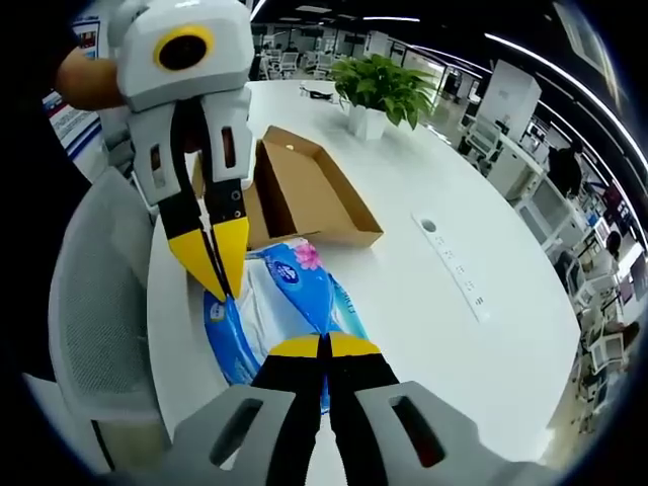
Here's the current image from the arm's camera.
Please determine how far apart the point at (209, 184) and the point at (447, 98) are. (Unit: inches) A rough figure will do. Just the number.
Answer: 251
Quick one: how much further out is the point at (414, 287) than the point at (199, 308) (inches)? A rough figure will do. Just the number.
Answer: 3
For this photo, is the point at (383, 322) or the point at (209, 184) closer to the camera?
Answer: point at (209, 184)
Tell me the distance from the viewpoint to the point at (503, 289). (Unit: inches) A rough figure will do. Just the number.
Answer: 15
